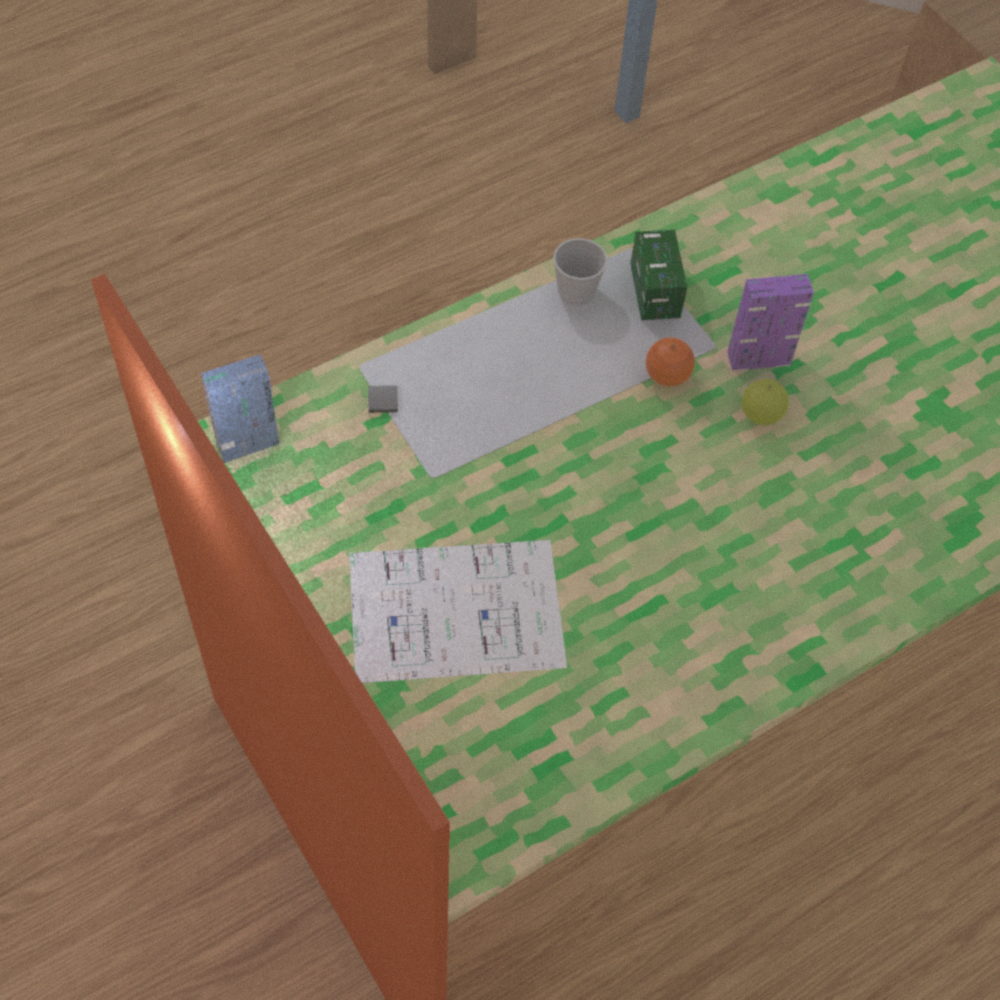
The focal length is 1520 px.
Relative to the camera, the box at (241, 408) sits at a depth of 2.21 m.
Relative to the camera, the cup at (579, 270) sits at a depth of 2.51 m.
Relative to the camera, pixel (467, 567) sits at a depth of 2.23 m.
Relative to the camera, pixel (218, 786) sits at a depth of 3.01 m.
